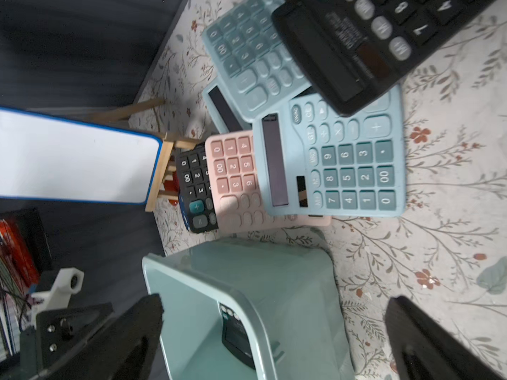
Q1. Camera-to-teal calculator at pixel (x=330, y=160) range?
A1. 24.3cm

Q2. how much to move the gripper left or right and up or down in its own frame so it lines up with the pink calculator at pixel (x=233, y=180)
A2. left by 5.5cm and down by 5.2cm

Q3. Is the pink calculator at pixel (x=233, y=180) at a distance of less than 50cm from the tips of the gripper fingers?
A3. yes

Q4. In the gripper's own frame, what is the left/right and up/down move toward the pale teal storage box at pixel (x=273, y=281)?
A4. left by 0.4cm and down by 10.6cm

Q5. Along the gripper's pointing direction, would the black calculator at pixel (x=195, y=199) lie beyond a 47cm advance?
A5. no

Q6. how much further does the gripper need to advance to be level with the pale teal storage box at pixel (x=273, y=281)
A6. 10.1cm

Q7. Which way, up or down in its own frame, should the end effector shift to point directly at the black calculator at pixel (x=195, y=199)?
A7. down

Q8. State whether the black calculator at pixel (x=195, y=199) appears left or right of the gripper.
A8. left

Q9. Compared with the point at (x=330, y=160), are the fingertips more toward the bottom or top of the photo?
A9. bottom

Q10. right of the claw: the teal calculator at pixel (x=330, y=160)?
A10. yes

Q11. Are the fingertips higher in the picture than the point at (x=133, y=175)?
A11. no

